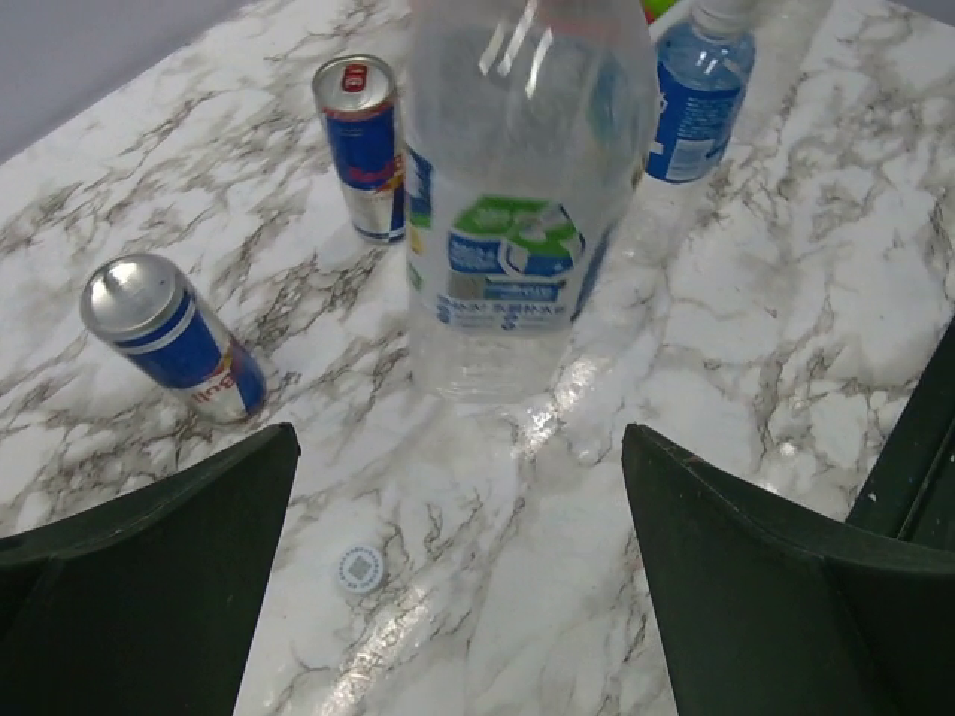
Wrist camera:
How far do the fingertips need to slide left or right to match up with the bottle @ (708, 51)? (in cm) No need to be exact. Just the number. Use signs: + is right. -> 12
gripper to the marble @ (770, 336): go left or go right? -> right
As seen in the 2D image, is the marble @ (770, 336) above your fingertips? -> yes
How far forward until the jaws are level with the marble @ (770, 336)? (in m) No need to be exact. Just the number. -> 0.21
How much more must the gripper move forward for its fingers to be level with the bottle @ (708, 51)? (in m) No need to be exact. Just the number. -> 0.24
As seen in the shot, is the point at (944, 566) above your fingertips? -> no
